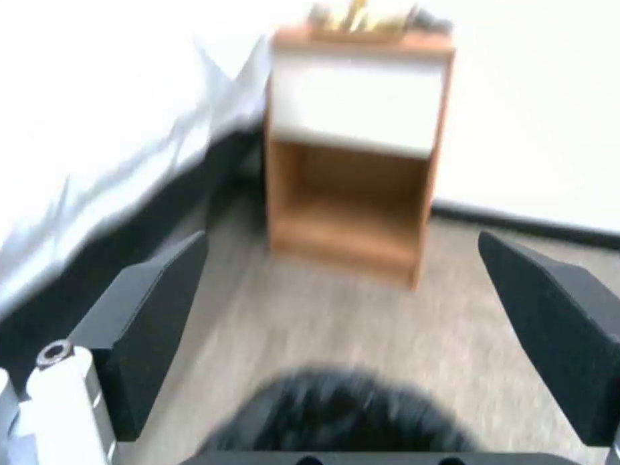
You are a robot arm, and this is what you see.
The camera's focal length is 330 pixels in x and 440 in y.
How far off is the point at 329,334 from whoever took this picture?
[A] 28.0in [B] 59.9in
[A] 28.0in
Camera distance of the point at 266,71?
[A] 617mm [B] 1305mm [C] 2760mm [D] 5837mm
[A] 617mm
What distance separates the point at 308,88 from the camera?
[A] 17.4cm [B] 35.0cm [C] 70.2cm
[C] 70.2cm
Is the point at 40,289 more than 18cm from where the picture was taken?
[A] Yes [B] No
[A] Yes
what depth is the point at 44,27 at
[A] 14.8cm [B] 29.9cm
[B] 29.9cm
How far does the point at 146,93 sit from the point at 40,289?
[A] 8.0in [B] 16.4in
[A] 8.0in
